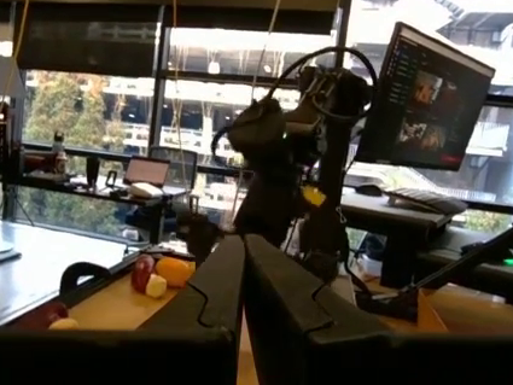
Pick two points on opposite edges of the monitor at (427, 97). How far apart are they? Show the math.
Real span ≈ 34.8 cm
Edges: (405, 166), (446, 43)
Span in pixels = √((446 - 405)² + (166 - 43)²) = 130 px
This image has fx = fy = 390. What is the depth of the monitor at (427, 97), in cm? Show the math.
Depth = focal length × real span / span in pixels = 390 × 34.8 / 130 = 104.4 cm
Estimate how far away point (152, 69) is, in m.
3.373
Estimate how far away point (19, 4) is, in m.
3.599
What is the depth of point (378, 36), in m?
3.046
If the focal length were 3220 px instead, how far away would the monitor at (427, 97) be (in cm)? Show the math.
Depth = focal length × real span / span in pixels = 3220 × 34.8 / 130 = 862.0 cm
